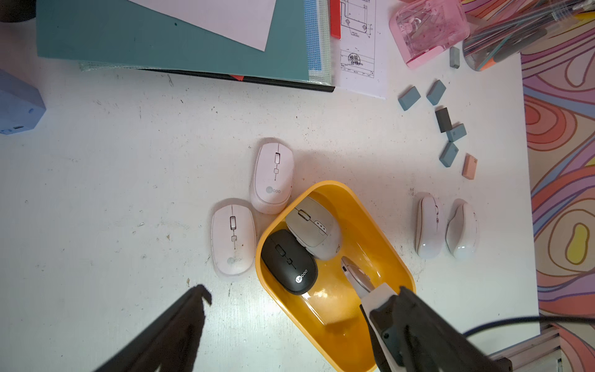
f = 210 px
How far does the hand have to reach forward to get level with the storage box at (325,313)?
15.1 cm
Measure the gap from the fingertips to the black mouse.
21.2 cm
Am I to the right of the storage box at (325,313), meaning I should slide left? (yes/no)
no
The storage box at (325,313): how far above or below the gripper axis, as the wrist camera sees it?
24.4 cm down
